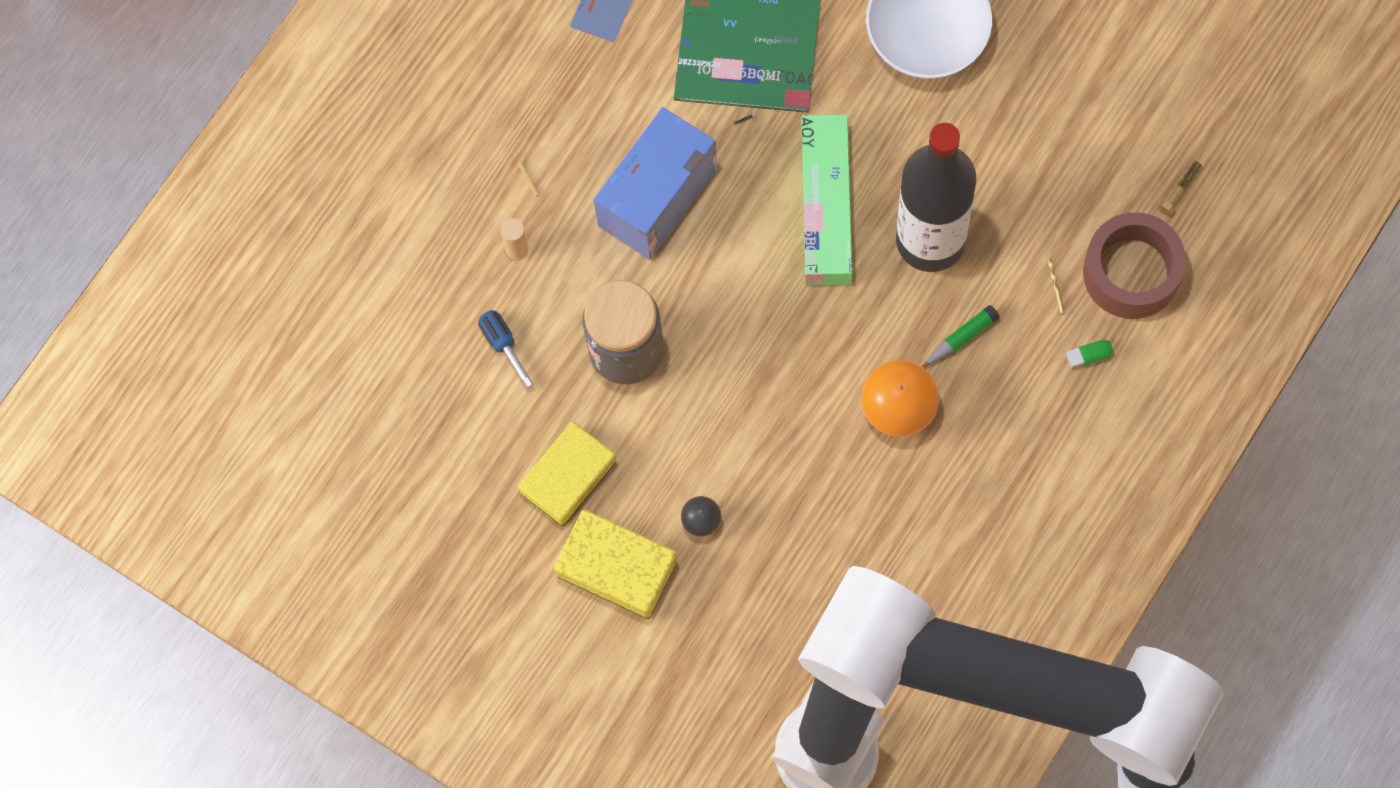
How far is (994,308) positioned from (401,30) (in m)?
0.730

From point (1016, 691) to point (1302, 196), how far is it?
99.5 cm

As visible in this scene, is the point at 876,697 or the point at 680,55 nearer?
the point at 876,697

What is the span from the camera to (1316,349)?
3.856 metres

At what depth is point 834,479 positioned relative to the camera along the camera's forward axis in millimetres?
3144

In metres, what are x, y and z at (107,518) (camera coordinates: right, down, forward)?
(-0.629, 0.132, 3.155)

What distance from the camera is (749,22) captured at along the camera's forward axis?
129.31 inches

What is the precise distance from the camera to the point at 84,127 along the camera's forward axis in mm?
3995

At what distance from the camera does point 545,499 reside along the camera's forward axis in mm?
3114

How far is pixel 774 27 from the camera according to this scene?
328.2 centimetres

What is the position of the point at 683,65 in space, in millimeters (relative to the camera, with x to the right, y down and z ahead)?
(-18, -362, 3272)

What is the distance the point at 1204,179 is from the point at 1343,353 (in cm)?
71.2

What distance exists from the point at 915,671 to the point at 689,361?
2.748 ft

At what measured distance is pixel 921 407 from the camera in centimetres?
309.5

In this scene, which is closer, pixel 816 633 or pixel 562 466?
pixel 816 633

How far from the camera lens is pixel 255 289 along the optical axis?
10.575 ft

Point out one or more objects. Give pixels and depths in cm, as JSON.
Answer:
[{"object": "sponge", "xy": [567, 473], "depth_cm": 312.2}, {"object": "ball", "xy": [701, 516], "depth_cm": 309.3}]
